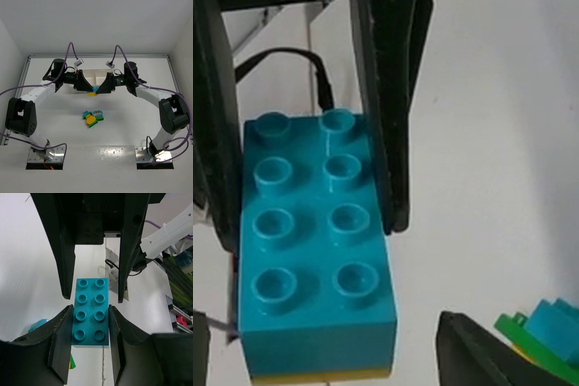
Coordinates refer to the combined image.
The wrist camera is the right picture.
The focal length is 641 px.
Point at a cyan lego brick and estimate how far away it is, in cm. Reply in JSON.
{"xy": [312, 240], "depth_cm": 13.8}
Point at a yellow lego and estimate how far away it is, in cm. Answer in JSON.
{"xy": [323, 375], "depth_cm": 14.0}
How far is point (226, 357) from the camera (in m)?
0.588
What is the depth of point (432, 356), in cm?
41.2
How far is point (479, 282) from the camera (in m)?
0.404
